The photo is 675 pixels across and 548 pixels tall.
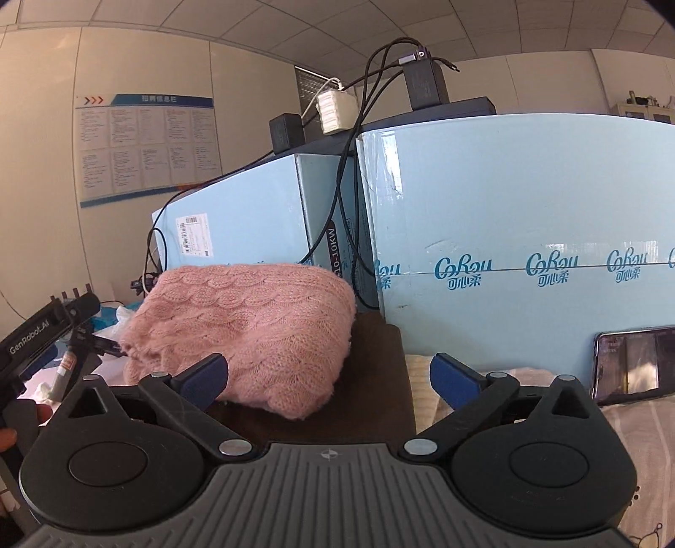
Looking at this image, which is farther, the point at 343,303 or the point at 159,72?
the point at 159,72

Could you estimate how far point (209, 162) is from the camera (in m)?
2.294

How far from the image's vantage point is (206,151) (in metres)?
2.257

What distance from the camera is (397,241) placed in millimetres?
287

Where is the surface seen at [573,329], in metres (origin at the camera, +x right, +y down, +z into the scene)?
(0.235, 0.046, 0.230)

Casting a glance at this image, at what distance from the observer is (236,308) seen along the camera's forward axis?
0.263 m

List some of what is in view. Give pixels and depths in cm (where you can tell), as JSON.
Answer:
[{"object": "blue-edged notice board", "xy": [146, 146], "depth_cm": 183.8}, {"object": "pink cable-knit sweater", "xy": [249, 333]}, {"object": "dark brown garment", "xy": [371, 388], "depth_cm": 22.5}, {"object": "phone", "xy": [629, 363]}]

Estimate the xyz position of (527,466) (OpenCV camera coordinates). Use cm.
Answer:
(3.9, 3.6, 4.4)

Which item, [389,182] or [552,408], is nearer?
[552,408]

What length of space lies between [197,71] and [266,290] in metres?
2.734

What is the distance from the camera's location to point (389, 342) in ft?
0.881

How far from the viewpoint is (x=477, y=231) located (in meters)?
0.253

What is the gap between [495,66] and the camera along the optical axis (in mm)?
2760

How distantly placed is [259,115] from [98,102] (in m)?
1.549

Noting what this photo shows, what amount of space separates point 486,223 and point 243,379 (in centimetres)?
23.3

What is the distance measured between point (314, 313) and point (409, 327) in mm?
116

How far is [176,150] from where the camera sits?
2.046 metres

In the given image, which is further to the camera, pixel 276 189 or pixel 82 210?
pixel 82 210
